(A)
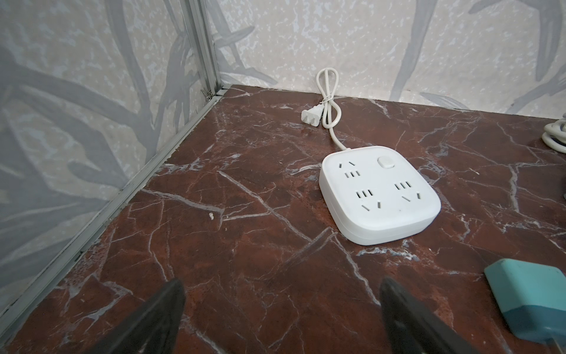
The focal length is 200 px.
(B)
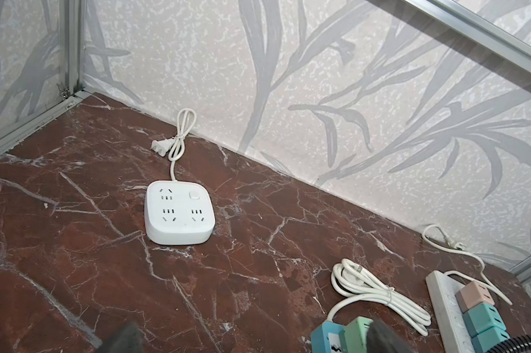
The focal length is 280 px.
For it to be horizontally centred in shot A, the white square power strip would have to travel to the left.
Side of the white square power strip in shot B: left.
